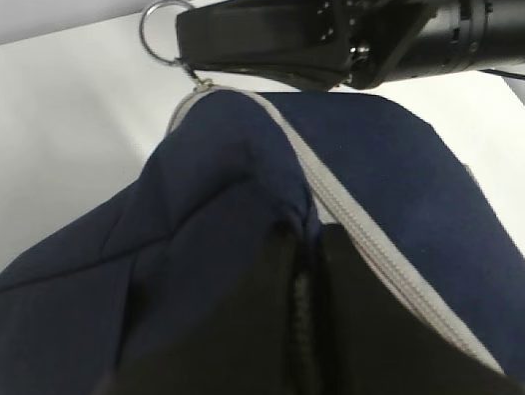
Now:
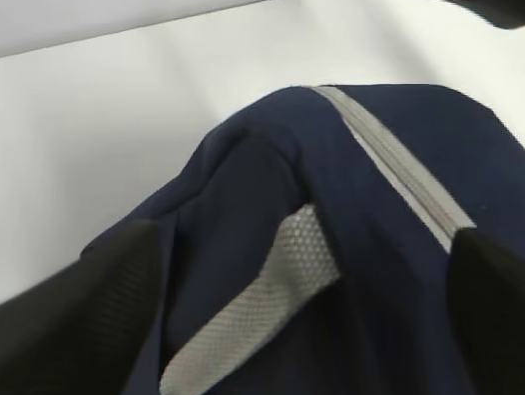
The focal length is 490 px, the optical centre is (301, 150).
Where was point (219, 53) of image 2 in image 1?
[109, 65]
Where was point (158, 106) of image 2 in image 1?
[40, 125]
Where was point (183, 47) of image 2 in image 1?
[67, 60]
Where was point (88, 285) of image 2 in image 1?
on the gripper
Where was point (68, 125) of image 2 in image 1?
out of view
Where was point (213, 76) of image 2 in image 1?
[103, 89]
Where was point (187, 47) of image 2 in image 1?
[72, 60]
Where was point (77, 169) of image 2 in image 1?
out of view
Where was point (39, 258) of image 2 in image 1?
out of view
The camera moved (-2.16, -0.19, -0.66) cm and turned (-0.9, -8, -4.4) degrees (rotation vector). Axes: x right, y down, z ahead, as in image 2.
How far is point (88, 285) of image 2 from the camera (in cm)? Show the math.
Match in image 1: it moves with the camera, so can't triangulate
Depth by eye ≈ 8.5 cm
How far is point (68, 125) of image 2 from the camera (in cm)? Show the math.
Match in image 1: out of view, so can't triangulate
Depth by eye ≈ 33.9 cm
